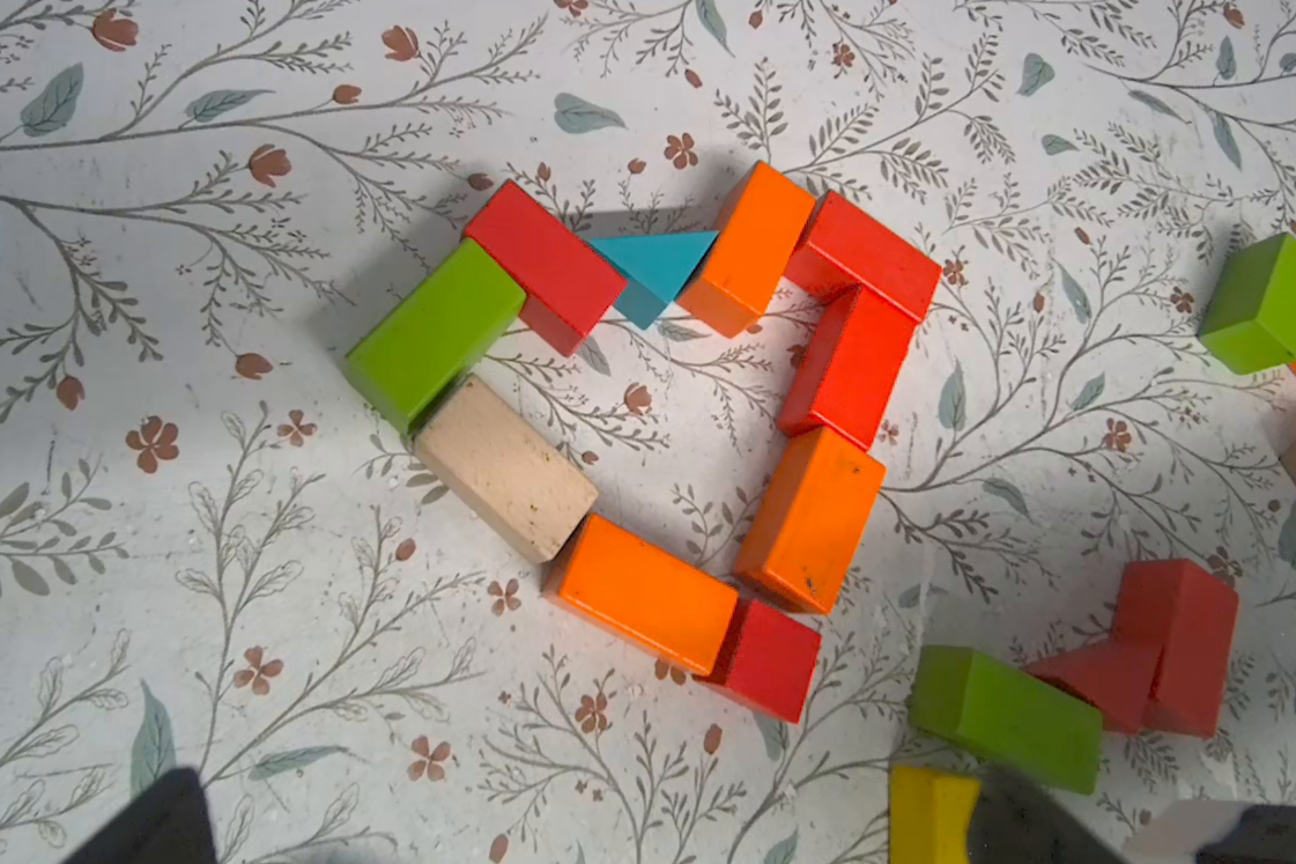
The orange brick at <799, 551> — real length in inches? Number only.
Answer:
2.4
Can you tell how far the orange brick at <799, 551> is from the camera in inches? Number only.
Answer:
11.1
How far does the green brick at <984, 704> lie from the point of view of this shot in inches? Number only.
Answer:
11.2
